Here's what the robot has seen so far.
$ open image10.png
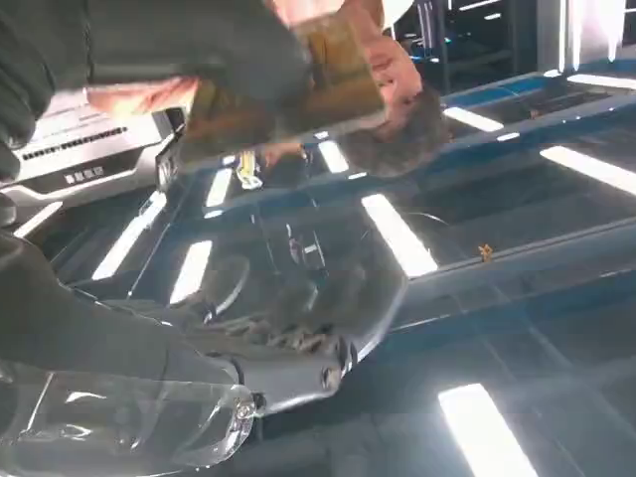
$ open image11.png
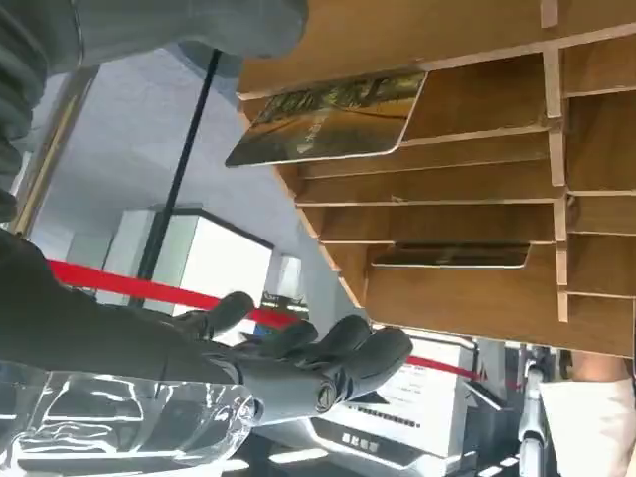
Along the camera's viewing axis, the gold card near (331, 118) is 0.4 feet out.
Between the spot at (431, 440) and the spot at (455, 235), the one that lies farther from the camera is the spot at (431, 440).
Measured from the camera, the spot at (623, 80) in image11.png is 0.4 feet away.
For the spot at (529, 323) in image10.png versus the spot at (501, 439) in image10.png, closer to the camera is the spot at (501, 439) in image10.png.
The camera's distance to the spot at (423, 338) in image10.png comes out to 7.7 feet.
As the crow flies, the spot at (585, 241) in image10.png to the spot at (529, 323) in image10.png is 1.9 feet.
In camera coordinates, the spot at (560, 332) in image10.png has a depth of 7.2 feet.
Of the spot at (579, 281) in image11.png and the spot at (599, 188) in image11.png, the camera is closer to the spot at (599, 188) in image11.png.
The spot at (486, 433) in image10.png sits 5.1 feet from the camera.
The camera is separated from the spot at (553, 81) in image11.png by 0.4 feet.
